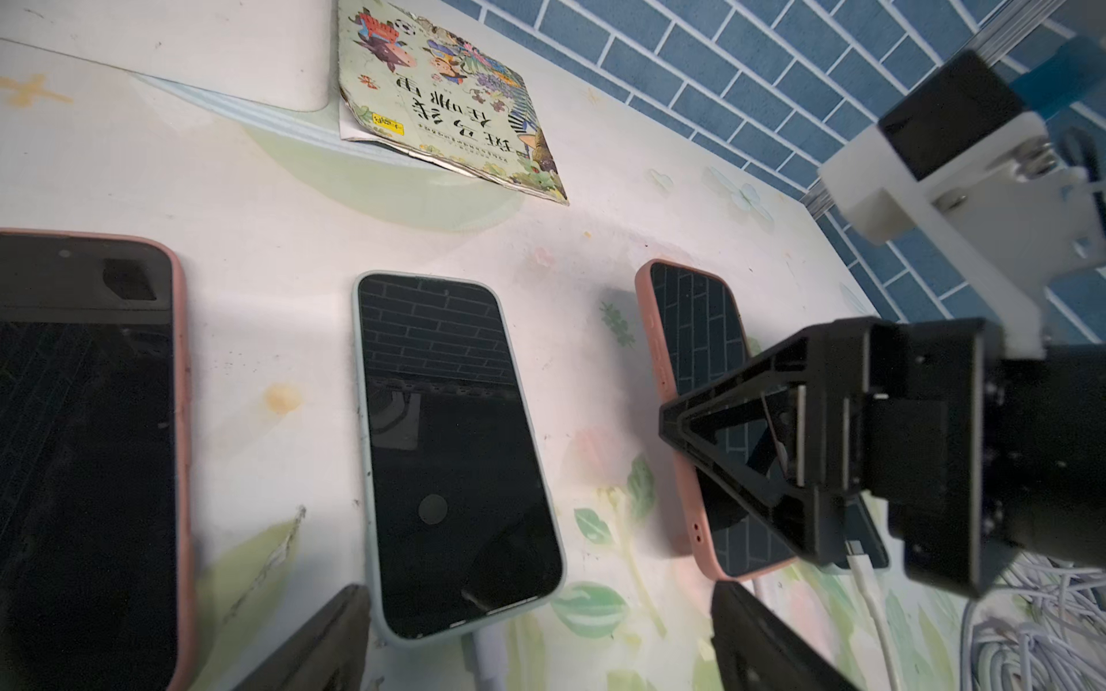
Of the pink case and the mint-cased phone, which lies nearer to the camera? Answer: Closer: the mint-cased phone
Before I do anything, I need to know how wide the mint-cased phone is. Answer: 0.073 m, roughly.
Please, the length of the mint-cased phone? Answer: It comes to about 0.146 m.
